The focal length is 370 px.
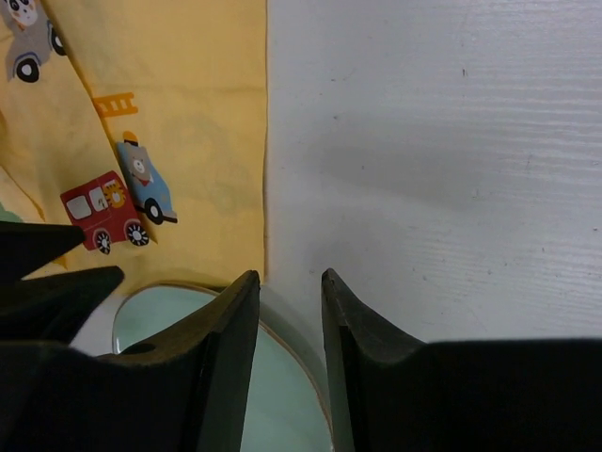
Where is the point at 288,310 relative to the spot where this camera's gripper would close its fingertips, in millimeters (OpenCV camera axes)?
(-4, 34, 93)

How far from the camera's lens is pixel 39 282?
193mm

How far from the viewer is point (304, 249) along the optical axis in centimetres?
21.9

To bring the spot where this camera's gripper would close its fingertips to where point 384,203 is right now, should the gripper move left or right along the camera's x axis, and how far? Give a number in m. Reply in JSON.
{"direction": "right", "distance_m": 0.046}

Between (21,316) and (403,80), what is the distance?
20.8 cm

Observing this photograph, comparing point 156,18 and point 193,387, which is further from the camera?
point 156,18

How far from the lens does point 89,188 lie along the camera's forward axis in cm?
27.7

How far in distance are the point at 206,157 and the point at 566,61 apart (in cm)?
18.0

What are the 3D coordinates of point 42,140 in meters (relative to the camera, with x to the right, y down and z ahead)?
(-0.197, -0.067, 0.278)

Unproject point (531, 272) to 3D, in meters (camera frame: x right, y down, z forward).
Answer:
(0.106, 0.020, 0.171)

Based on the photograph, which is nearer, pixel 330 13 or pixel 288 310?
pixel 330 13

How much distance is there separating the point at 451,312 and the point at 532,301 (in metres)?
0.038

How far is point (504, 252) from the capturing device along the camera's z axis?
173 mm

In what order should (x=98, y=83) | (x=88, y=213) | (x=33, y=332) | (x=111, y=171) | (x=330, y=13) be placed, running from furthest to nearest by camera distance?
(x=88, y=213) > (x=111, y=171) > (x=98, y=83) > (x=33, y=332) > (x=330, y=13)

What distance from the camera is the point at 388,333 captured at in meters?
0.082

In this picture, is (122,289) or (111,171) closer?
(111,171)

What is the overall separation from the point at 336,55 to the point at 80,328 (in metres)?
0.212

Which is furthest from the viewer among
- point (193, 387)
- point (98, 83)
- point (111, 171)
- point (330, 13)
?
point (111, 171)

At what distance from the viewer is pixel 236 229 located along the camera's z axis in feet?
0.767

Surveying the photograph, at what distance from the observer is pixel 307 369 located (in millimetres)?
226

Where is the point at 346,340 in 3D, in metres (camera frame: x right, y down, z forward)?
(0.009, 0.024, 0.078)

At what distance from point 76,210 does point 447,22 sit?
0.285 metres

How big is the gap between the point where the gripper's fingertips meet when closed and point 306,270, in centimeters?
7.6

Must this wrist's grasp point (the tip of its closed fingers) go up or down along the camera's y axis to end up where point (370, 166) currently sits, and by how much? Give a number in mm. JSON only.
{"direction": "up", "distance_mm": 50}

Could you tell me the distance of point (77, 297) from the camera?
8.18 inches

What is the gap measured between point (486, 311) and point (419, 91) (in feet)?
0.370

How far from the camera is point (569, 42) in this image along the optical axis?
0.136 meters
